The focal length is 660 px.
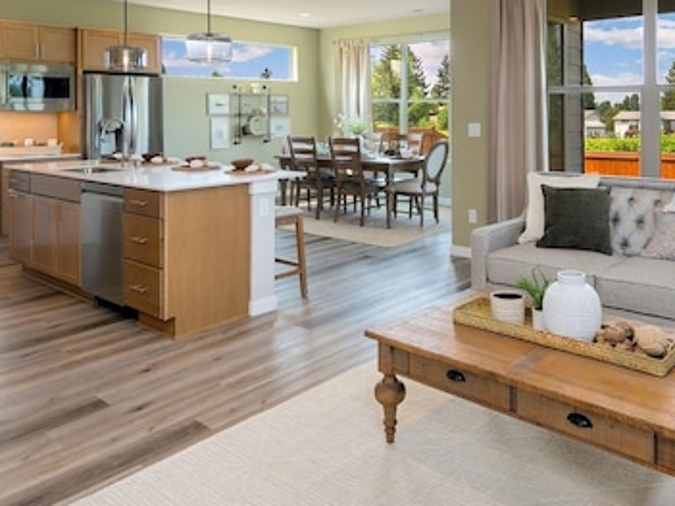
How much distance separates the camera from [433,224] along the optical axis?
25.6 feet

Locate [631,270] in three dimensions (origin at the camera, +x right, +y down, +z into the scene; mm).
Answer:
(1583, 94, 3422)

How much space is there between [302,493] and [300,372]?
1.14 m

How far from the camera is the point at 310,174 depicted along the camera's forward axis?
8205mm

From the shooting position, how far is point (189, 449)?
8.84ft

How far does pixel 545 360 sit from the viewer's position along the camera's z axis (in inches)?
87.8

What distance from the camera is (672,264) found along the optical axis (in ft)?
11.4

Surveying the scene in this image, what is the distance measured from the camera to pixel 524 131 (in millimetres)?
5261

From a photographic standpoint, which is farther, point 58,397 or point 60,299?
point 60,299

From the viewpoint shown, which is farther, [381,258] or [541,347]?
[381,258]

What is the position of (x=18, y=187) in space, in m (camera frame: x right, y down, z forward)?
(-2.54, -0.54, 5.52)

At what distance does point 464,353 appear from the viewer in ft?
7.67

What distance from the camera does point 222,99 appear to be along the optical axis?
377 inches

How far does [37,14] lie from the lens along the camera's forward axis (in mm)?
7595

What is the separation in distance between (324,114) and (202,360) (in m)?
7.68

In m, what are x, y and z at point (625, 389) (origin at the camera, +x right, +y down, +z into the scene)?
(0.89, 0.42, 1.98)

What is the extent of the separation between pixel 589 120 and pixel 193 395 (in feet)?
12.4

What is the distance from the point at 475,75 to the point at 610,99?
120cm

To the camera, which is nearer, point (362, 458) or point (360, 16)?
point (362, 458)

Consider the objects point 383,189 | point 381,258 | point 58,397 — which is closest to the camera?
point 58,397

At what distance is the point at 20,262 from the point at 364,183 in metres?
3.58

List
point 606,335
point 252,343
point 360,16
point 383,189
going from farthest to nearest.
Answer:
point 360,16 > point 383,189 > point 252,343 > point 606,335

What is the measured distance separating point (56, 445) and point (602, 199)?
10.4 feet
